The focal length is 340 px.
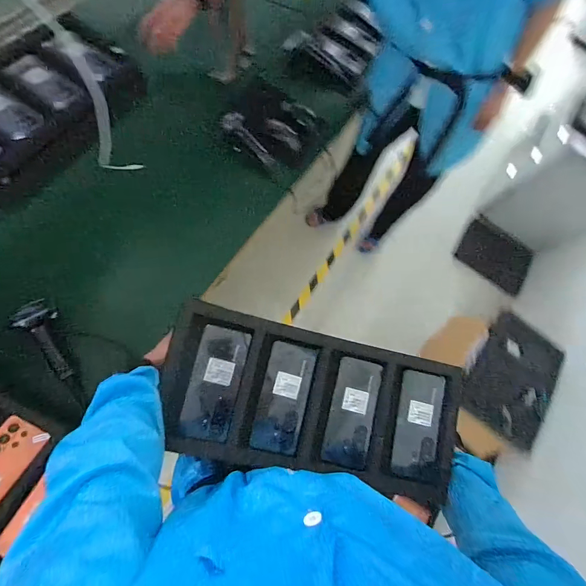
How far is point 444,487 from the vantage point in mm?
519

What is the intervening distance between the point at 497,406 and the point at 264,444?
96.9 cm

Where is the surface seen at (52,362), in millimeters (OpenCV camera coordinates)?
(-475, 138, 666)

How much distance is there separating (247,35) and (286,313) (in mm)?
1058

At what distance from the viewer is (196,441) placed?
505mm

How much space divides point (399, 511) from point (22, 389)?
0.660m

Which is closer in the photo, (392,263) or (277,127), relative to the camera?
(277,127)

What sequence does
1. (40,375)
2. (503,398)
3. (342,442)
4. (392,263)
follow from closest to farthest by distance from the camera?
1. (342,442)
2. (40,375)
3. (503,398)
4. (392,263)

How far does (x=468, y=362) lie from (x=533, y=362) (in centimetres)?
19.5

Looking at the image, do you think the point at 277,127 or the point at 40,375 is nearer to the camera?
the point at 40,375

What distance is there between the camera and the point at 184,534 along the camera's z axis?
0.316 meters

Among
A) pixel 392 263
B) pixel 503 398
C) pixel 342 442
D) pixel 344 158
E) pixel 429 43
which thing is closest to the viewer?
pixel 342 442

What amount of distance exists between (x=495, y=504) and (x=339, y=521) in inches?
9.68

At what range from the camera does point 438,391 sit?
0.572 metres

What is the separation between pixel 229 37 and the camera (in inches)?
35.68

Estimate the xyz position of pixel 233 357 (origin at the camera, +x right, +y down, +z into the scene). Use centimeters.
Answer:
(-9.5, 10.2, 53.6)

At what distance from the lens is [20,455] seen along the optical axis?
22.73 inches

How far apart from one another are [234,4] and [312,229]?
93.5 centimetres

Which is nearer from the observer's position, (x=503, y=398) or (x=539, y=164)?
(x=503, y=398)

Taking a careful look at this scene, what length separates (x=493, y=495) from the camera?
1.499ft

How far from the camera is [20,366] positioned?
626 millimetres

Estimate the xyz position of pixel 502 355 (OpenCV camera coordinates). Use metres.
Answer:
(0.729, 0.217, 1.171)

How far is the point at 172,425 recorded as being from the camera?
499 millimetres
